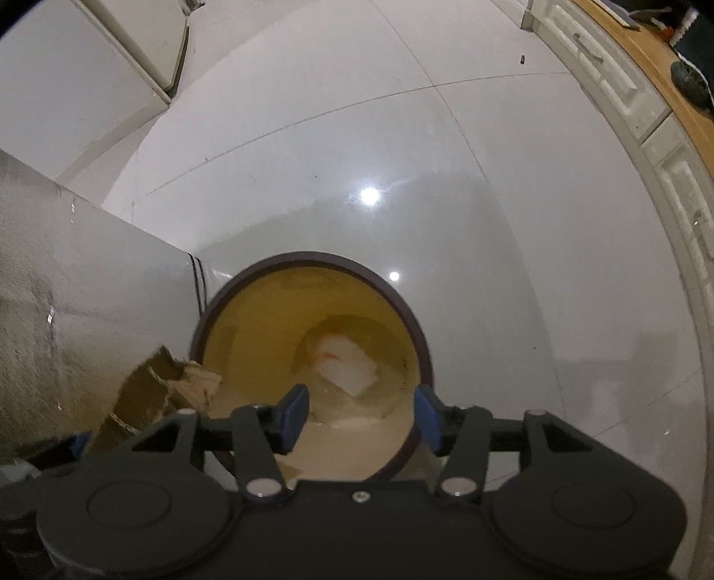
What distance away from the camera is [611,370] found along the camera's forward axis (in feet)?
1.614

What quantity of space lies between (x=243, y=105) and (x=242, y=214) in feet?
1.057

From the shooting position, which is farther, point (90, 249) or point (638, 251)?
point (638, 251)

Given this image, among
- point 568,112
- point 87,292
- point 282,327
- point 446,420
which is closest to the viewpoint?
point 446,420

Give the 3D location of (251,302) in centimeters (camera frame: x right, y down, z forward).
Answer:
(-12.9, -0.9, 36.2)

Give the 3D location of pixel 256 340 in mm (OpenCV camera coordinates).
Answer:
(-143, 40, 423)

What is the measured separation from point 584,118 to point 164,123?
110.5 centimetres

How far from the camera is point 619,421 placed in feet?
1.555

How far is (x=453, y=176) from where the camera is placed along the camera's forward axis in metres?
0.580

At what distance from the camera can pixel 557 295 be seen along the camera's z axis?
20.71 inches

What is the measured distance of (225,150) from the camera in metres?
0.658

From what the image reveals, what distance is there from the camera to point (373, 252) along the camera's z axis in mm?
578

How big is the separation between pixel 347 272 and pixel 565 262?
0.447 meters

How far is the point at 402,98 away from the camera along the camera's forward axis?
62.0cm

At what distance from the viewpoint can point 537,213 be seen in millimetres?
550

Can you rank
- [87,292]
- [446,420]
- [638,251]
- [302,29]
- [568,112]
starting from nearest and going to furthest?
[446,420] < [87,292] < [638,251] < [568,112] < [302,29]

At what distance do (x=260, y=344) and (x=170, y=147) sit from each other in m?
0.654

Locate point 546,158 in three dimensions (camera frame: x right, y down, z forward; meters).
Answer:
(0.376, -0.314, 0.562)

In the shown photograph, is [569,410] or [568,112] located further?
[568,112]

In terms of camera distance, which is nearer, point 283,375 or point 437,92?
point 283,375

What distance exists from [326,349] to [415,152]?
0.410m

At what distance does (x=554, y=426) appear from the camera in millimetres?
78

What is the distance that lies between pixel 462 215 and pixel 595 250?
0.278m
